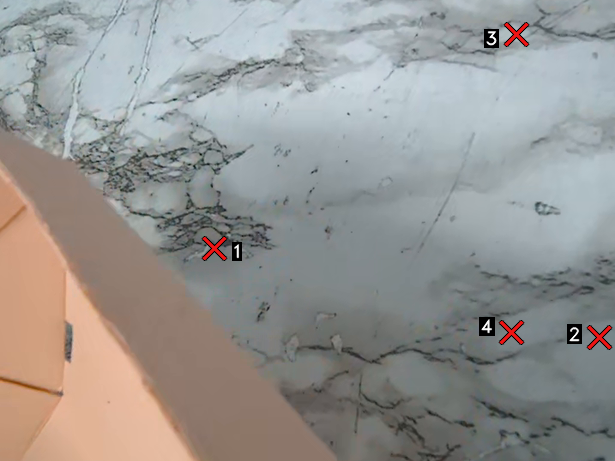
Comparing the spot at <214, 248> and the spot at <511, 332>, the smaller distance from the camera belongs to the spot at <511, 332>.
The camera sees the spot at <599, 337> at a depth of 7.4 in.
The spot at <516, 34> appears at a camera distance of 10.0 in.
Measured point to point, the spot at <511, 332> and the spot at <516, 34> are 5.0 in apart.
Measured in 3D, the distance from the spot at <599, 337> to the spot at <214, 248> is 6.3 in.
